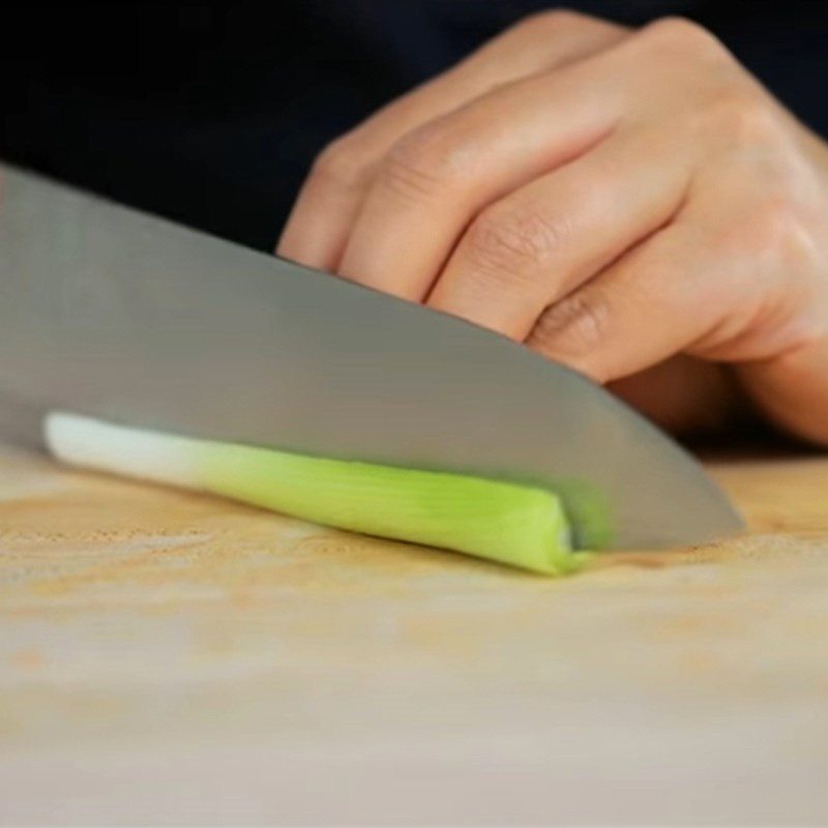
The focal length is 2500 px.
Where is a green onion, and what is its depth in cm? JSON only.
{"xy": [339, 492], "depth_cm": 41.0}
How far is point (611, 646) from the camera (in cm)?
36.5
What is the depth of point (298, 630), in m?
0.37
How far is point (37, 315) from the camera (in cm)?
45.7
